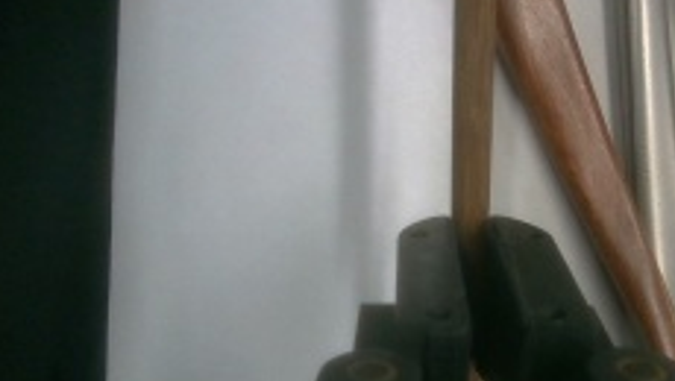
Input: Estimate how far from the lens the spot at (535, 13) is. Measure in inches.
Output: Around 5.1in.
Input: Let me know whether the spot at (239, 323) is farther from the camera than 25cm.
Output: no
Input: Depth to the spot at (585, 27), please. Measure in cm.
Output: Depth: 14.0cm.
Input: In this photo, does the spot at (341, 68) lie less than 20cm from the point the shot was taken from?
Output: yes
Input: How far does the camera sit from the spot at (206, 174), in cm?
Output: Looks like 13.4cm.
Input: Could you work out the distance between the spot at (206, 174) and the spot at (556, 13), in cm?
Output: Looks like 8.0cm.
